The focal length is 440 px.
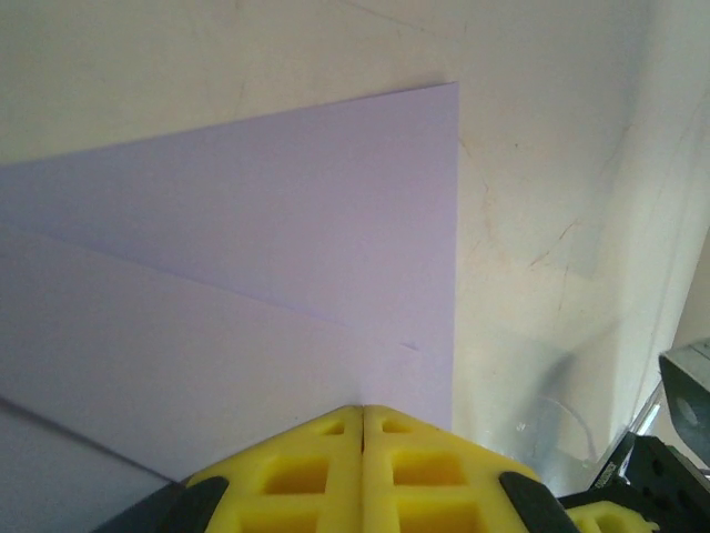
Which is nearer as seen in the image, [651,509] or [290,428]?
[290,428]

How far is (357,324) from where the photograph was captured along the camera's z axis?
3.38 inches

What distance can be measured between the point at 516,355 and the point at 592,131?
0.270 feet

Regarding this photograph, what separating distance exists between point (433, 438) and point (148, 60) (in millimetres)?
69

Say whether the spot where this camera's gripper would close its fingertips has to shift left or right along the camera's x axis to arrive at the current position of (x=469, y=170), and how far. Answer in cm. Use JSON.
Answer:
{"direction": "right", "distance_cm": 2.5}

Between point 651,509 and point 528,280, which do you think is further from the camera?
point 651,509

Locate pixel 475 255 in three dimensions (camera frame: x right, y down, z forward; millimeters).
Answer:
(31, -3, 113)

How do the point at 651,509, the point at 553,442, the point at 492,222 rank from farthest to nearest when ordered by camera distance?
1. the point at 553,442
2. the point at 651,509
3. the point at 492,222

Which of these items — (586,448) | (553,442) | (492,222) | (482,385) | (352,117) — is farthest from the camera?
(586,448)

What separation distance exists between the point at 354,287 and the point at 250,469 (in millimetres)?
35

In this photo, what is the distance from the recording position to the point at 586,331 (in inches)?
8.46

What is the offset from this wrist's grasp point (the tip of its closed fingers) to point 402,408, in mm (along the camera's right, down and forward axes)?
(10, 0, 13)

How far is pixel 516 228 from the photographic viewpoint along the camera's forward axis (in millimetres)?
126

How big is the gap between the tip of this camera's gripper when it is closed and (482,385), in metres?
0.059

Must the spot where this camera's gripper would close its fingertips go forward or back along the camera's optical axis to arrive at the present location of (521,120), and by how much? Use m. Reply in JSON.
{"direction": "forward", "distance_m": 0.018}

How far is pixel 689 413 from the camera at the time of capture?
0.501 ft

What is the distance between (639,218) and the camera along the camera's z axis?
0.233 metres

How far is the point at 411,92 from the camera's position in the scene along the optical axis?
0.079 meters

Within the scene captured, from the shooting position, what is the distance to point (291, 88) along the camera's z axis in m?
0.062

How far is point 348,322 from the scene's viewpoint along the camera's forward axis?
0.084 metres

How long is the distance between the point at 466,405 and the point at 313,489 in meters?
0.074

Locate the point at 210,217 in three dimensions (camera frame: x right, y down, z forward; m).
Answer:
(-0.019, -0.006, 0.058)

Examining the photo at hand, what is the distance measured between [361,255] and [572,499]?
16.0cm

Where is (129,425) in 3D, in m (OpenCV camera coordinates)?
(-0.030, 0.021, 0.057)

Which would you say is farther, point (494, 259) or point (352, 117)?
point (494, 259)

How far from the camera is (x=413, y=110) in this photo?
0.266 ft

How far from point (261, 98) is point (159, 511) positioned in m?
0.062
